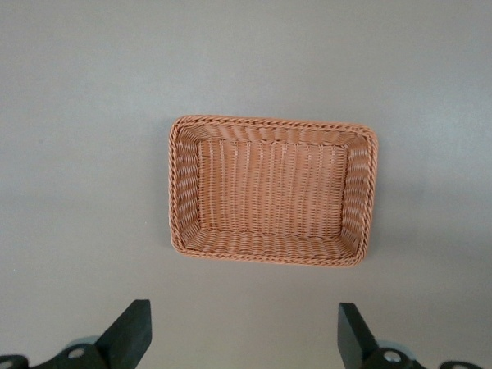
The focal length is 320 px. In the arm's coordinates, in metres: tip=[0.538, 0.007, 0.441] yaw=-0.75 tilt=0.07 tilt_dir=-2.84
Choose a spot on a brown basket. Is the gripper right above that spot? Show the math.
Brown basket: at (266, 190)
Where the gripper would land: (268, 197)
Gap right in the picture ≈ -0.003 m
Gap up in the picture ≈ 0.014 m
Picture right, in the arm's axes = (cos(yaw), sin(yaw)) = (cos(-0.75), sin(-0.75)) = (0.732, -0.682)
Picture up, in the arm's axes = (-sin(yaw), cos(yaw)) = (0.682, 0.732)
Move = gap right · picture right + gap up · picture up = -0.003 · (0.732, -0.682) + 0.014 · (0.682, 0.732) = (0.007, 0.012) m
New position = tip + move = (0.538, 0.007) + (0.007, 0.012) = (0.545, 0.019) m
Length of the move = √(0.007² + 0.012²) = 0.014 m
Lined up (within 0.02 m)? 0.014 < 0.02, so yes
